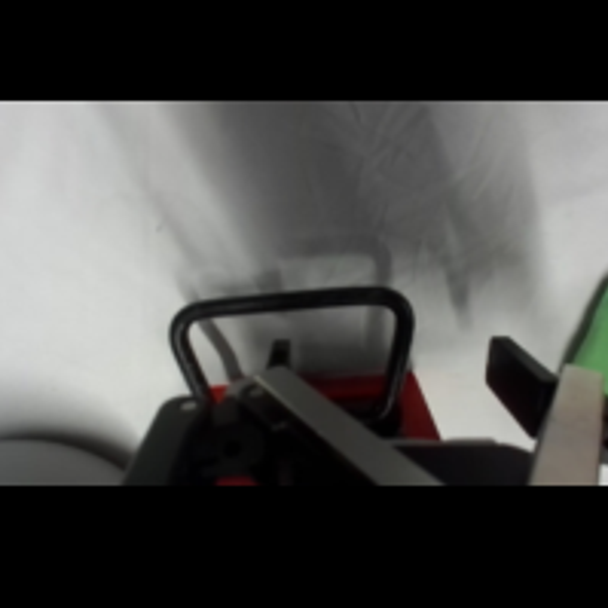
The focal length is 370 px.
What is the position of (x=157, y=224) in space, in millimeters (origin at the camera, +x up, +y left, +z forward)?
(36, 65, 167)

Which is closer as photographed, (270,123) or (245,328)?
(270,123)

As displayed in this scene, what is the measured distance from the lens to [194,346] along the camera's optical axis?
19.5 centimetres

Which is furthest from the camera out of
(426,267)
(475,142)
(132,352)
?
(132,352)

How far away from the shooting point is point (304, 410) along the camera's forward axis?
94 millimetres

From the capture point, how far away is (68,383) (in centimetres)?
20.7

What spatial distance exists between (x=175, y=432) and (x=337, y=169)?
0.117 metres

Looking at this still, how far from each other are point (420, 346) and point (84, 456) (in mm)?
199

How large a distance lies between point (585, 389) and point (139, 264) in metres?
0.177

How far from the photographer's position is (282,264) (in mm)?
173

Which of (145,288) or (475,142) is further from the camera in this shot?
(145,288)

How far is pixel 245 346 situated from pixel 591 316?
0.569ft

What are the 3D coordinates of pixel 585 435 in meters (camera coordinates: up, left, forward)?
(-0.030, -0.064, 0.082)

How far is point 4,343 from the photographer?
19.7 cm

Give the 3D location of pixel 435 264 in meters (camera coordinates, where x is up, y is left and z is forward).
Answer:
(0.019, -0.061, 0.170)

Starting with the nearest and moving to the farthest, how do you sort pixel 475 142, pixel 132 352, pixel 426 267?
1. pixel 475 142
2. pixel 426 267
3. pixel 132 352

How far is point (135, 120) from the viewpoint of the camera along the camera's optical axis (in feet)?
0.487

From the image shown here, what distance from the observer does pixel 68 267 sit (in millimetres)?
177

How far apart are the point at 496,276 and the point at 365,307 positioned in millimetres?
63

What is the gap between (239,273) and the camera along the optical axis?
17.6 cm

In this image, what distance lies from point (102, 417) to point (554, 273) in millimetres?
251

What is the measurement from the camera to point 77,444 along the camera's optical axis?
0.227m

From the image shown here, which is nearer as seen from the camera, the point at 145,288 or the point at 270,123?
the point at 270,123
